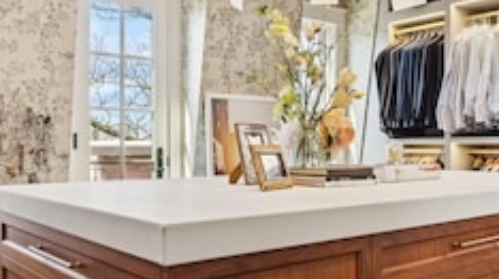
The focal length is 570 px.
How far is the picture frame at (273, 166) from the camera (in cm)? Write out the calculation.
Endpoints: (261, 143), (277, 189)
Physical size ≈ 14.2 cm
Apparent size = √((277 − 261)² + (189 − 143)²) = 49 px
Distance = focal length × physical size / apparent size = 570 × 14.2 / 49 = 165.2 cm
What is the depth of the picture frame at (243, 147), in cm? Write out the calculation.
Endpoints: (250, 122), (250, 184)
Physical size ≈ 19.1 cm
Apparent size = 184 − 122 = 62 px
Distance = focal length × physical size / apparent size = 570 × 19.1 / 62 = 175.6 cm
